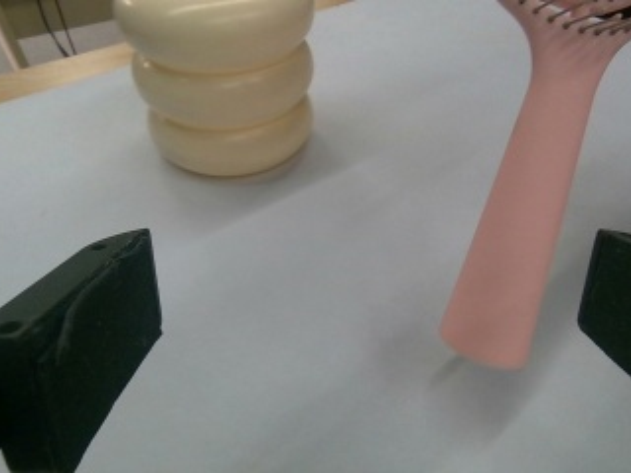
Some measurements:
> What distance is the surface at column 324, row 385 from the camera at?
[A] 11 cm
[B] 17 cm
B
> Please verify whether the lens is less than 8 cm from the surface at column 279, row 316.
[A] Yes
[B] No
B
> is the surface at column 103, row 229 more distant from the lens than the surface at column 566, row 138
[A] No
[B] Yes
B
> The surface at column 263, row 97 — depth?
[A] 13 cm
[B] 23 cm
B
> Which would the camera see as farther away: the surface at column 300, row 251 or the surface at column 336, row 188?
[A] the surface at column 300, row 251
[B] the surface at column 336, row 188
B
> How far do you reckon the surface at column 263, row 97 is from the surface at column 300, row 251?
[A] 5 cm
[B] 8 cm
B
